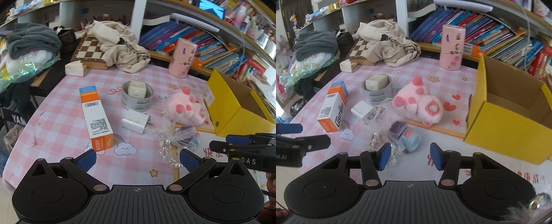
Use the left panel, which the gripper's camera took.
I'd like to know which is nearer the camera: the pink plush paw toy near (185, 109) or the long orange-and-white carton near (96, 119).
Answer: long orange-and-white carton
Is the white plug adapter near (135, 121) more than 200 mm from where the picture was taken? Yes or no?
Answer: yes
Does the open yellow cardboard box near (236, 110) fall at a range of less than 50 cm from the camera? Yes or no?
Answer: yes
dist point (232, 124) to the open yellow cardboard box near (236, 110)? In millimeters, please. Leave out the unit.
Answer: 46
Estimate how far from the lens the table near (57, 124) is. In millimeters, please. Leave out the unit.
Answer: 262
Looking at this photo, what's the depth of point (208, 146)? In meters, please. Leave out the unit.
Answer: 0.297
